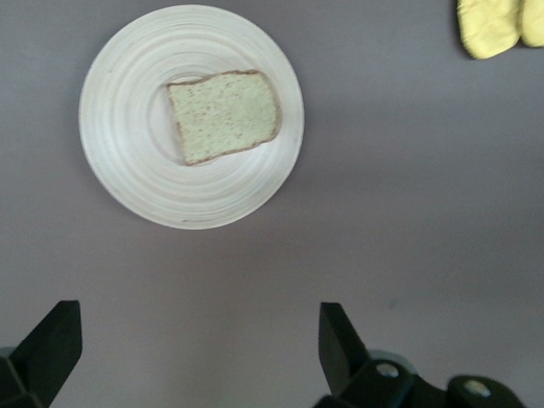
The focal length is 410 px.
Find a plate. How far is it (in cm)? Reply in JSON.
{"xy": [179, 43], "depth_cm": 55.1}
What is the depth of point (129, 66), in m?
0.551
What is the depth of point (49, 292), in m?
0.618
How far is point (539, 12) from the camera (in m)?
0.581
